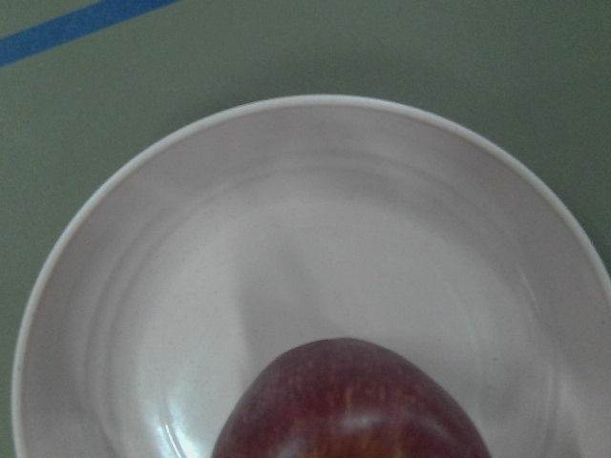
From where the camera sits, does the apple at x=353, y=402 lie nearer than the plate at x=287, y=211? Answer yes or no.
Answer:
Yes
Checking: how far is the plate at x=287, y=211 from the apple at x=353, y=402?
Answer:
About 69 mm.
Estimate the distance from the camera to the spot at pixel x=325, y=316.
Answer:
It's about 164 mm away.
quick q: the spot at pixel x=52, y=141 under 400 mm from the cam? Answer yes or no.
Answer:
Yes
